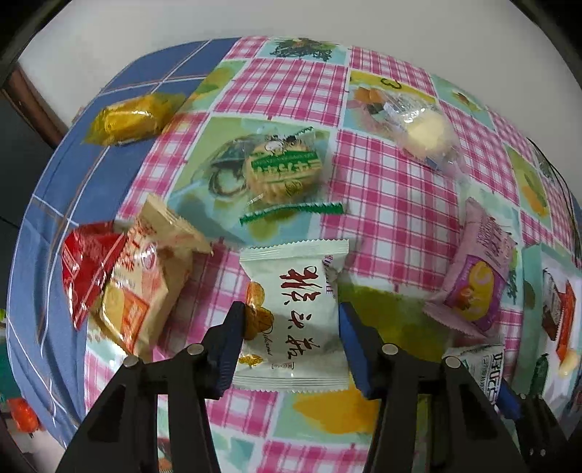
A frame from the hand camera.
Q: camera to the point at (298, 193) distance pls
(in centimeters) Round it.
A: That's 14 centimeters.
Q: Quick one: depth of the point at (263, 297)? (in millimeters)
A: Approximately 115 millimeters.
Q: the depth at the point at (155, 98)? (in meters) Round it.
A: Roughly 0.15 meters from the viewpoint.
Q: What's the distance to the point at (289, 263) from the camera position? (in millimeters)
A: 121 millimeters, roughly.
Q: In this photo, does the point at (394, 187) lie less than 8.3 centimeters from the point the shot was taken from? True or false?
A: false
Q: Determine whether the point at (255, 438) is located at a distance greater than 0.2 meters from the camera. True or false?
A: false
